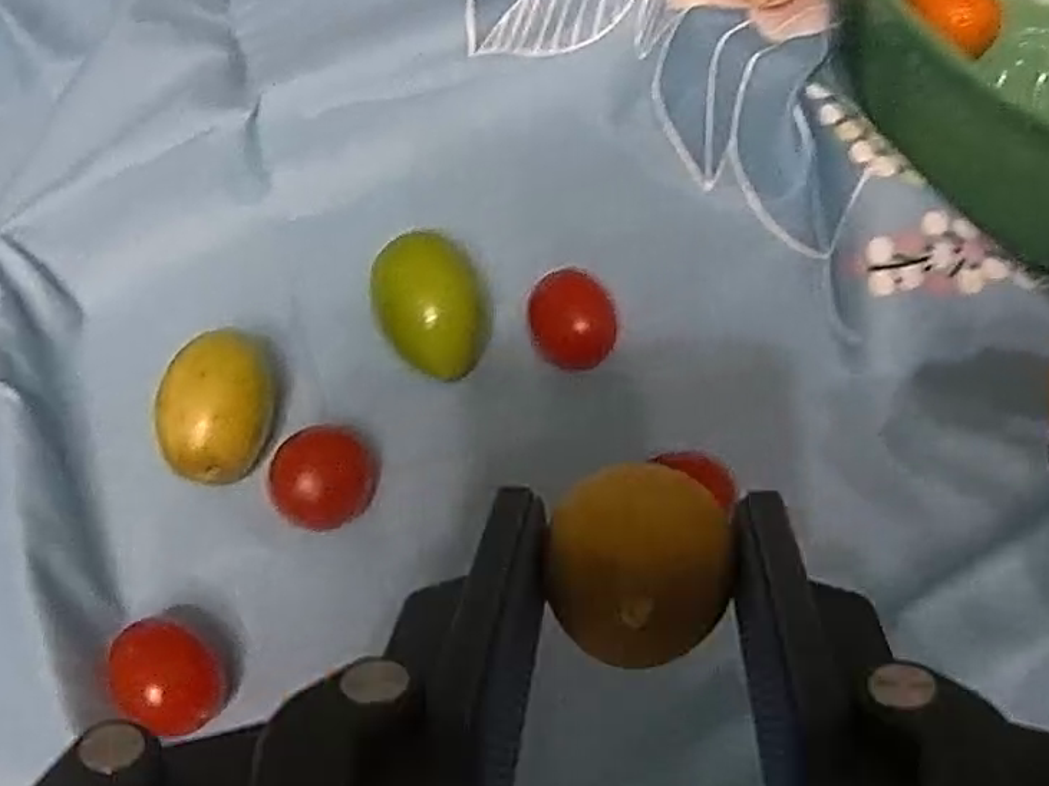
Which side of the green fruit near (428, 304) is the yellow-green fruit near (214, 402) on in the image, left or right? left
left or right: which way does the brownish-yellow round fruit near (637, 564) go to reach the blue flowered cloth near (358, 48)? left
When the green fruit near (428, 304) is moved over to the brownish-yellow round fruit near (637, 564), does it end up farther from the camera or closer to it? closer
